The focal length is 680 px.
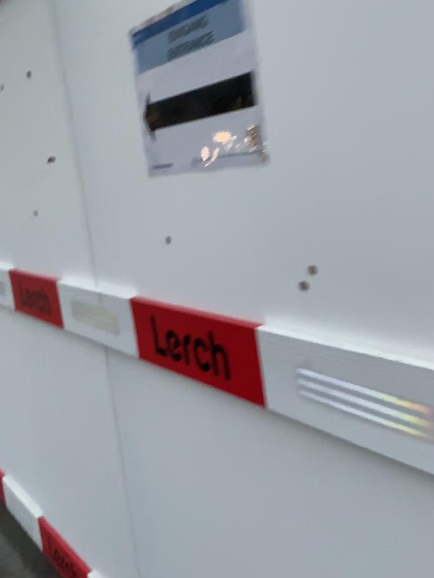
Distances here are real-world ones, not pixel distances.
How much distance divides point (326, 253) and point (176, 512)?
0.94 meters

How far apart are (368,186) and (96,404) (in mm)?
1364

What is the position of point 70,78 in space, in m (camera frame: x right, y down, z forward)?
(-0.37, -0.53, 1.69)

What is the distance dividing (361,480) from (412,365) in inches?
10.7

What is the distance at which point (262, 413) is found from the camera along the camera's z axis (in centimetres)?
123

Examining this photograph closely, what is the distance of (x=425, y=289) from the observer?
86 centimetres

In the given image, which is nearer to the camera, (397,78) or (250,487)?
(397,78)

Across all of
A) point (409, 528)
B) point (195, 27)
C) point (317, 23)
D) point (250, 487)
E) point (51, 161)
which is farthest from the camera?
point (51, 161)

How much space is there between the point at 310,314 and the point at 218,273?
262 mm

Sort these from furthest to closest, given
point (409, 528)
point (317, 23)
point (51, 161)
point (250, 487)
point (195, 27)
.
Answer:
point (51, 161)
point (250, 487)
point (195, 27)
point (409, 528)
point (317, 23)

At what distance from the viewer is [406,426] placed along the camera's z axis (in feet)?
3.00

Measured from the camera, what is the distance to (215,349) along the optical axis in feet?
4.34

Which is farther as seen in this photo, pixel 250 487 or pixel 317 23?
pixel 250 487

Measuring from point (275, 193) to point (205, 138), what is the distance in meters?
0.23

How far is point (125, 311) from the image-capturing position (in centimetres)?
166

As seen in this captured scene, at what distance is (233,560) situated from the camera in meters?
1.49

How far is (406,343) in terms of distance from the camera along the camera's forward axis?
0.90 meters

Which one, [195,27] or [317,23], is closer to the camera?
[317,23]

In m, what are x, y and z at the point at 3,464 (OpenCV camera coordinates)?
(-0.99, 0.81, 3.26)

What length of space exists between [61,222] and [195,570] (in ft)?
3.20

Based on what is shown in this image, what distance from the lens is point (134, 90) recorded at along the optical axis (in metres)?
1.39

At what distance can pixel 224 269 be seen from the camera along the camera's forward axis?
1248 mm

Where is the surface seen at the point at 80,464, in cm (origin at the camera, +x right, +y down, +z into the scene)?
(-44, 57, 227)
